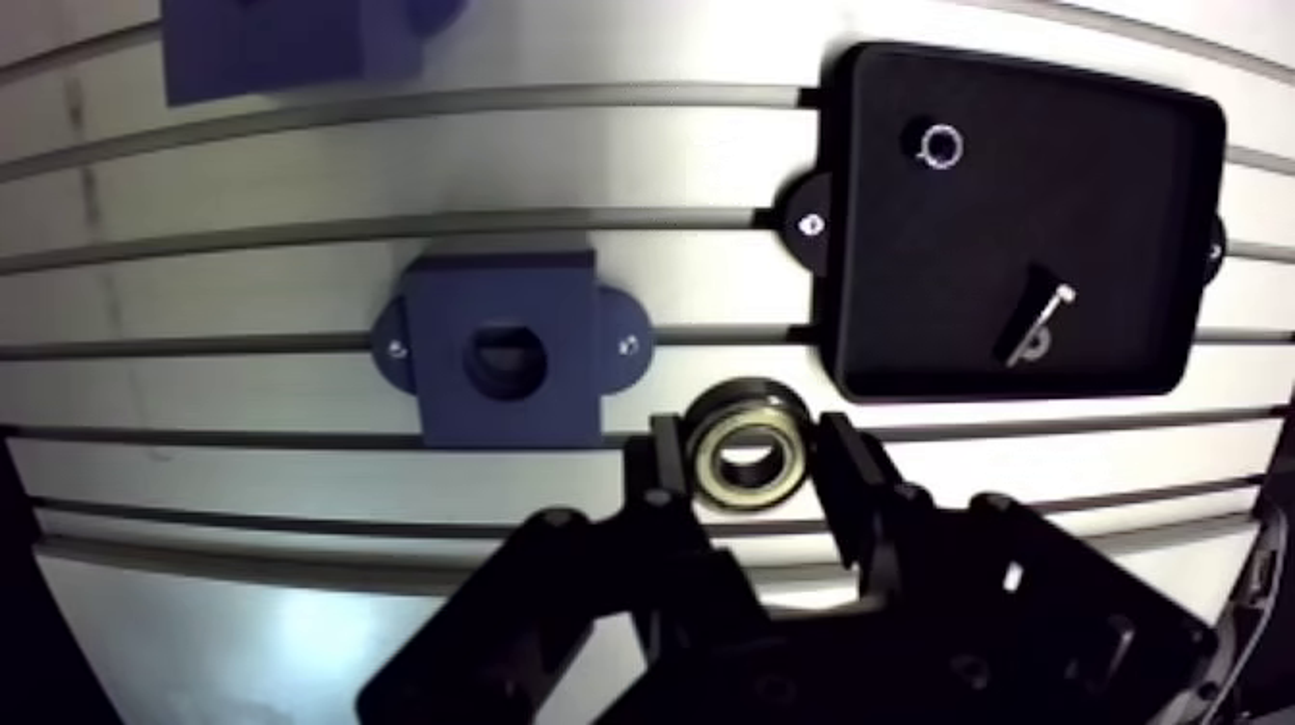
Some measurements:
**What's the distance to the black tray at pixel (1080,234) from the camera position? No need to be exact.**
That's 29 cm.

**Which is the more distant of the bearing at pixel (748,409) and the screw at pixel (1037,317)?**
That would be the screw.

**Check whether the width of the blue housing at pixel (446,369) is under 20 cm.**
Yes

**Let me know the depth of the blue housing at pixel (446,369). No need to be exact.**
Depth: 29 cm.

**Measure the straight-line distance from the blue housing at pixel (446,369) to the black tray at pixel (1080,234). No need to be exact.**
My estimate is 28 cm.

